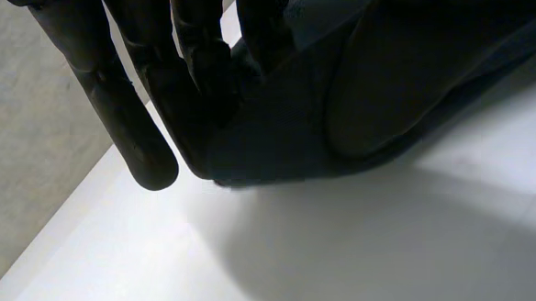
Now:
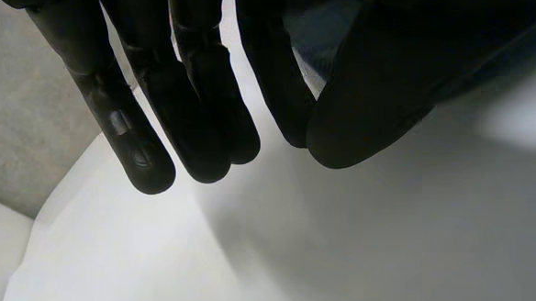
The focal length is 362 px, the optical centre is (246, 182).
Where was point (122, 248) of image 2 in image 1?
out of view
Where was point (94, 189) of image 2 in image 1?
[39, 290]
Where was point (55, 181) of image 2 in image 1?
[0, 273]
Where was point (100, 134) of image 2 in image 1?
[52, 220]
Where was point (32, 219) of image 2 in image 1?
out of view
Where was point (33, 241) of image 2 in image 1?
out of view
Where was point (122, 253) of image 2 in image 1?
out of view
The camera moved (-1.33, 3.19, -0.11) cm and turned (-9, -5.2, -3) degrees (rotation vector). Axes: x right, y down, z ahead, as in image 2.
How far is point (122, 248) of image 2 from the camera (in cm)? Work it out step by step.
Same point in image 1: out of view, so can't triangulate
Depth by eye ~ 25.1 cm
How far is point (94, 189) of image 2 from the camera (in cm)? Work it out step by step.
Same point in image 1: (39, 290)
Lens distortion: small
With the camera's turn undone = (39, 290) rotated by (9, 5.2, 3) degrees = (83, 218)
Shift in y = 218 - 189 = 29 px
Pixels from centre = 218 - 182 = 36 px
Depth = (focal length * move down - pixels from centre * move ahead) / shift = (362 * 3.19 - 36 * (-0.11)) / 29 = (1154.78 - (-3.96)) / 29 = 1158.74 / 29 = 40.0 cm
